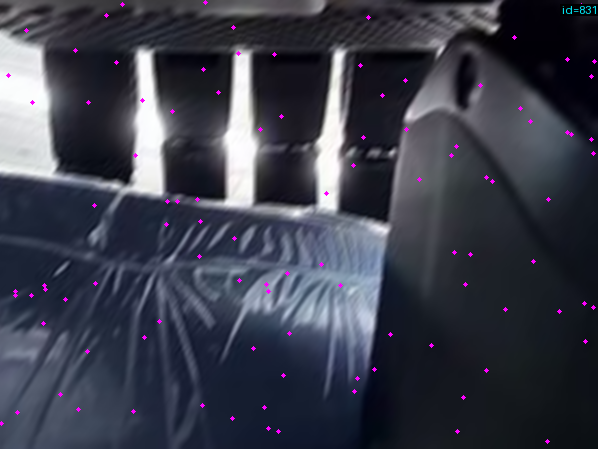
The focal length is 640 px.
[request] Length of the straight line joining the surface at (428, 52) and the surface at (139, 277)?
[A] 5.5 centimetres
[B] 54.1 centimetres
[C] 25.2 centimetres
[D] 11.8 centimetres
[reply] A
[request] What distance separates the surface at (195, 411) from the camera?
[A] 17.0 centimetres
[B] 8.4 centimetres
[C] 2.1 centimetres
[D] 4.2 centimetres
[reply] B
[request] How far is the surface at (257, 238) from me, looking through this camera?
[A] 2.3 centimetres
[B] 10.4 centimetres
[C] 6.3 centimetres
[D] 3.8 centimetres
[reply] B
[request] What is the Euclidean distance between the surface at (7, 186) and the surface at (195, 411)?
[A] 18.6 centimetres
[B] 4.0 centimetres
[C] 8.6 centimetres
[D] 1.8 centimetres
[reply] B
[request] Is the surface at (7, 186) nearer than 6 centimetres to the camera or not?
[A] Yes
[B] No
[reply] B
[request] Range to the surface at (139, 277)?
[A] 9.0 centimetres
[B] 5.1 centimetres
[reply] A
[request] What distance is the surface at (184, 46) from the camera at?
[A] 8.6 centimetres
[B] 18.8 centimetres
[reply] A
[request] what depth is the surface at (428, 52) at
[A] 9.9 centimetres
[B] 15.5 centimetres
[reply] A
